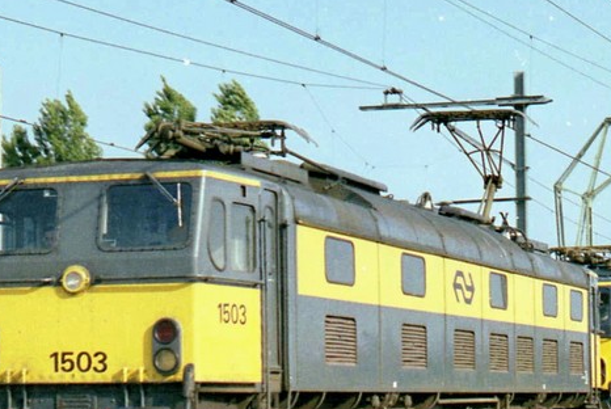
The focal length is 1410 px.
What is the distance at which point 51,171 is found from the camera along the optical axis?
14199 millimetres

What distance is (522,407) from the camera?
72.1 feet

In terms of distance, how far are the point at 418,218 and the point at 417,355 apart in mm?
1858

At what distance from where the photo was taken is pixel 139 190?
13716 mm

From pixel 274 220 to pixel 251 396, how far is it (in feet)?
5.97

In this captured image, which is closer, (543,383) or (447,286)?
(447,286)

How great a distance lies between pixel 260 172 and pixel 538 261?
916 cm

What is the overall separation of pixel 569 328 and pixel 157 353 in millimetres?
12283

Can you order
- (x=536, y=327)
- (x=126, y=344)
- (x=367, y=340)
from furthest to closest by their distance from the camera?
(x=536, y=327) > (x=367, y=340) > (x=126, y=344)

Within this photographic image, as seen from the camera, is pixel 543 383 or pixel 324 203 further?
pixel 543 383

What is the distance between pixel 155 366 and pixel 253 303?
135 centimetres

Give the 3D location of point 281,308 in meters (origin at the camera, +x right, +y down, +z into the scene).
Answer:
(-0.25, 1.07, 14.43)

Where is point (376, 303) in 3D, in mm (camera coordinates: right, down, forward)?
(840, 1164, 16516)

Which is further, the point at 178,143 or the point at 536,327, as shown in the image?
the point at 536,327

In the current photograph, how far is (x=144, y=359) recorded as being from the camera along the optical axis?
520 inches

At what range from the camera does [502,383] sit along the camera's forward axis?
67.7 ft

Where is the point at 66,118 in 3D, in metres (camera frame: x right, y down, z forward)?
(-6.30, -2.26, 37.16)

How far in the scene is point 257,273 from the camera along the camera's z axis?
46.3ft

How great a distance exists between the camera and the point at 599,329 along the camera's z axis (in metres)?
27.1

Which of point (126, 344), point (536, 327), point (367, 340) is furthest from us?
point (536, 327)

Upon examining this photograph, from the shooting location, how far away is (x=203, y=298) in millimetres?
13296

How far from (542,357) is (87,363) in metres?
10.8

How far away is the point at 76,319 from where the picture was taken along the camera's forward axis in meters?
13.6
